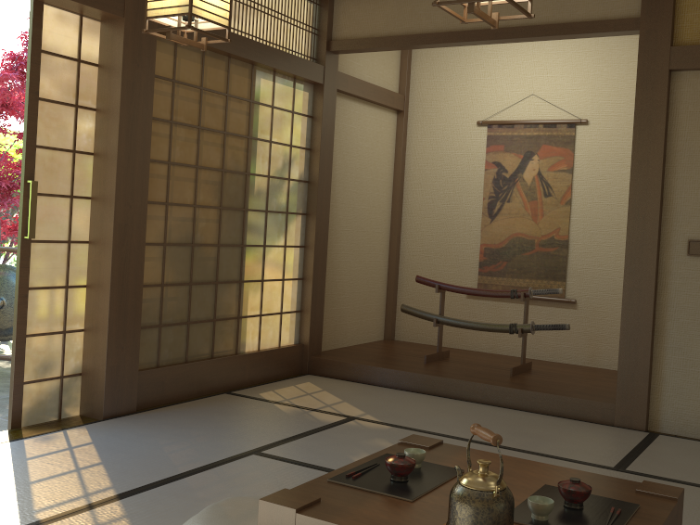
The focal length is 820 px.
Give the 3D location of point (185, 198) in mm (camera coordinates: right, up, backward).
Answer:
(-1033, 400, -5168)

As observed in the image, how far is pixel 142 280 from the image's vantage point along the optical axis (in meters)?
4.77

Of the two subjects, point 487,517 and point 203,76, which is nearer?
point 487,517

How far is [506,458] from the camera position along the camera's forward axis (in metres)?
3.01

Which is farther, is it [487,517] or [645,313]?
[645,313]

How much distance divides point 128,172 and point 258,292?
1.58 m

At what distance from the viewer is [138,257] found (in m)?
4.73

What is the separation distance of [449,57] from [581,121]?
4.47ft

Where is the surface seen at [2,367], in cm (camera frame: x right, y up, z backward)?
(-271, -82, -643)

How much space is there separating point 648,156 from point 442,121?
2.55 metres

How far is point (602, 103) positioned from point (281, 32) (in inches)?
105

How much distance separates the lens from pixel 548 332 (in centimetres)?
684

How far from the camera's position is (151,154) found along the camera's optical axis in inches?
192

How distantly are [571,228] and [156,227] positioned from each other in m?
3.48

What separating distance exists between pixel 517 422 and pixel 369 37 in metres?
3.00

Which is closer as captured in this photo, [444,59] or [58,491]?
[58,491]

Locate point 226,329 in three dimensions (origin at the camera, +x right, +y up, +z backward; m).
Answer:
(-0.84, -0.46, -5.61)

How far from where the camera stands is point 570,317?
6.75 meters

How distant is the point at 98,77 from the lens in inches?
181

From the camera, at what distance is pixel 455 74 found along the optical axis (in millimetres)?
7244

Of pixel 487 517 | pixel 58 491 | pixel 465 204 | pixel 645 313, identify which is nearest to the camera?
pixel 487 517

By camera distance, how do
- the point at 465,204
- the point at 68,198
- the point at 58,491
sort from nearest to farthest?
1. the point at 58,491
2. the point at 68,198
3. the point at 465,204

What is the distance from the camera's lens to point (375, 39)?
239 inches
